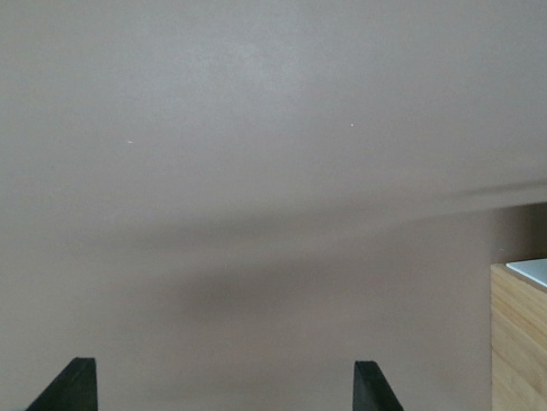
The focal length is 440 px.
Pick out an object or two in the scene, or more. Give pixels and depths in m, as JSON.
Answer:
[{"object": "box", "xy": [545, 380], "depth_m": 0.503}]

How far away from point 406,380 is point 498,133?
0.353 meters

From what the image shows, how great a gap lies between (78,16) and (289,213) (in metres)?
0.350

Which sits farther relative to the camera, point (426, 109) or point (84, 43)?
point (426, 109)

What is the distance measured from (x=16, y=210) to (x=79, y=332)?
0.591ft

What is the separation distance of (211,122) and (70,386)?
1.434 ft

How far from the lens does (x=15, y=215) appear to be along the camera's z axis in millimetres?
538

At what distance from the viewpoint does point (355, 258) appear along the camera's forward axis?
58.0cm

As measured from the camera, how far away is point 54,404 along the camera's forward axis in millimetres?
118

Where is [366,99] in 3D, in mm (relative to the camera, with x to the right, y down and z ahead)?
(115, -131, 545)

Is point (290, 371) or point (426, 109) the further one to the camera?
point (290, 371)

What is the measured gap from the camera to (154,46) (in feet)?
1.693

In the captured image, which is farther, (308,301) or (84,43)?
(308,301)

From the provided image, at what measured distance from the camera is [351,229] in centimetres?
57.3

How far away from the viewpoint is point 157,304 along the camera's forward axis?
1.870 ft

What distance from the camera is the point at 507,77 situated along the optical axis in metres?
0.553

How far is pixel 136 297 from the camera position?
0.566m

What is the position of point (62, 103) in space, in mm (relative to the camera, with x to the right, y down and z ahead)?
(-258, -125, 519)
